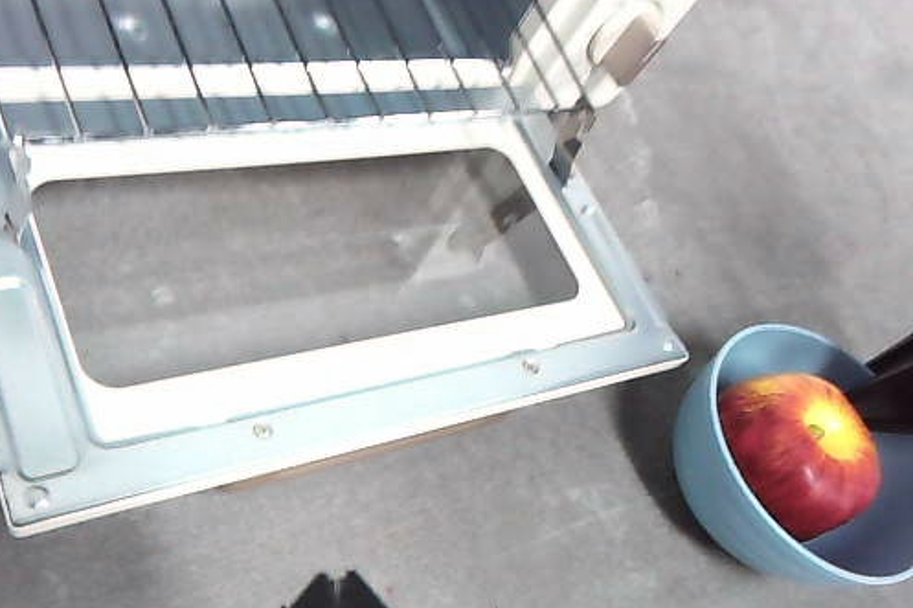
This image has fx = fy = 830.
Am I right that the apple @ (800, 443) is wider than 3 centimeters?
Yes.
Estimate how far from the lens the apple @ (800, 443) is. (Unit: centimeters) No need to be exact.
About 35 centimeters.
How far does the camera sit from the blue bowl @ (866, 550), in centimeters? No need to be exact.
About 37 centimeters.
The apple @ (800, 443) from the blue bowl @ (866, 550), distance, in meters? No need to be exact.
About 0.07 meters.
